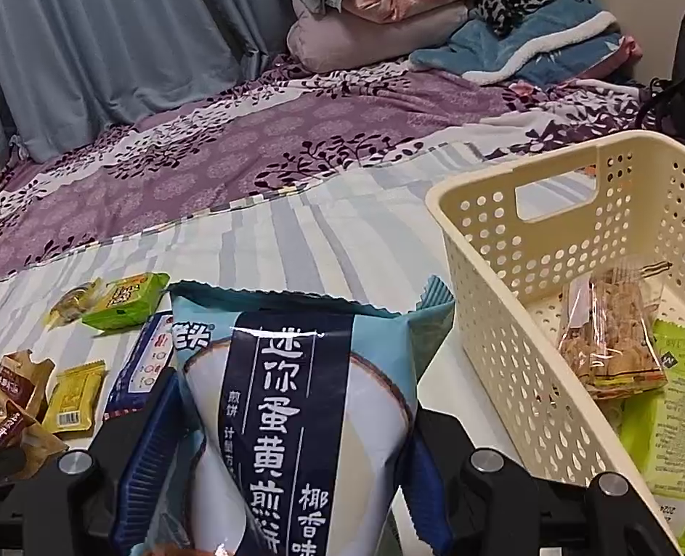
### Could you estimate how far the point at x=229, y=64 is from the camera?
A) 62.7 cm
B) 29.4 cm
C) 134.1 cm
C)

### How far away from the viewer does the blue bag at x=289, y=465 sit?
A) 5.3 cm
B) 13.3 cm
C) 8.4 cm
C)

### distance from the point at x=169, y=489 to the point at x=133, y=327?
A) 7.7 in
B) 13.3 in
B)

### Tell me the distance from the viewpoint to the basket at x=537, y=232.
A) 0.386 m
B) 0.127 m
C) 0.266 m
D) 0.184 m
C)

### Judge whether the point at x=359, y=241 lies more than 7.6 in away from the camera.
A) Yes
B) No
A)

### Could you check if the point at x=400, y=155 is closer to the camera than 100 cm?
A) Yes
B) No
A)

